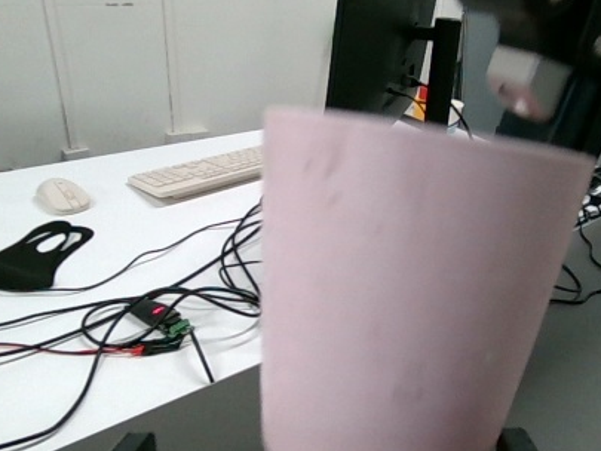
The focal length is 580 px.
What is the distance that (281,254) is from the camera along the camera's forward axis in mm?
111

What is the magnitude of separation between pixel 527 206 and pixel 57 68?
2223mm

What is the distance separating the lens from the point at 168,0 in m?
2.201

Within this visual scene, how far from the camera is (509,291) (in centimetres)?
10.3

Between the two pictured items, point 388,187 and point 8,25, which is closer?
point 388,187

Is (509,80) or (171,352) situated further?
(171,352)

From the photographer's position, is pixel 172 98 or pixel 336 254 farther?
pixel 172 98

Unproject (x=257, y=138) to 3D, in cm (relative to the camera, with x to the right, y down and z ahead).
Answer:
(-9.4, -19.7, 133.8)

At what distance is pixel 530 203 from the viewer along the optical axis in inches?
3.79

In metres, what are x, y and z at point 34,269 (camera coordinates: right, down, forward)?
(-0.360, 0.061, 0.825)

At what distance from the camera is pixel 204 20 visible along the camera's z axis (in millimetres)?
2310

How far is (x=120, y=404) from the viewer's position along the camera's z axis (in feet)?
1.988

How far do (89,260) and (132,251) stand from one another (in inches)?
2.34

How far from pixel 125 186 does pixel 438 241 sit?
104.3 cm

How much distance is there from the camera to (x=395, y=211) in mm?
97

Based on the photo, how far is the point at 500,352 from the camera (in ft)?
0.358

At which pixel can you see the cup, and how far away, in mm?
(410,318), 103 mm

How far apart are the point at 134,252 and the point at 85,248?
72 millimetres
